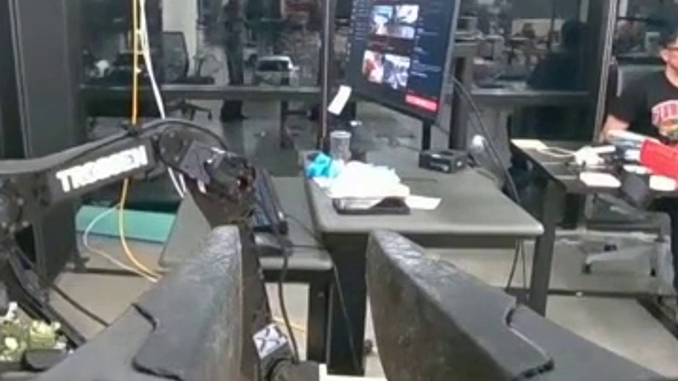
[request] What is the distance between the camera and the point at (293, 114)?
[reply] 12.0 ft
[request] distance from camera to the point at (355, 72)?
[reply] 5.4 ft
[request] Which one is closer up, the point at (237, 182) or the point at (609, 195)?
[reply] the point at (237, 182)
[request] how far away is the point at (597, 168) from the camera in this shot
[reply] 8.6 ft
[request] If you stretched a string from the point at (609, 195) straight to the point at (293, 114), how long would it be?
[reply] 6.0 ft
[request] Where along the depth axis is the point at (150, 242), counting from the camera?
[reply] 11.7 ft
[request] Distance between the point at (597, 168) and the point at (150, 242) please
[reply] 7.9 ft
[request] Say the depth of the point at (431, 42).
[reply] 4.2 ft
